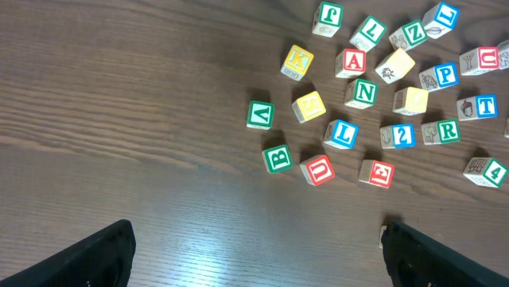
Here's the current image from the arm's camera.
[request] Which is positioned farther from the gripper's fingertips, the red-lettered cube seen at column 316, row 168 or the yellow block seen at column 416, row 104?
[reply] yellow block
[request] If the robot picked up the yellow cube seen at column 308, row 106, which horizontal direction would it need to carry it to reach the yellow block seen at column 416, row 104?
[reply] right
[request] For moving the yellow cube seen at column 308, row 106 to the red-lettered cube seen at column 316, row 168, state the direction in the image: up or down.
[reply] down
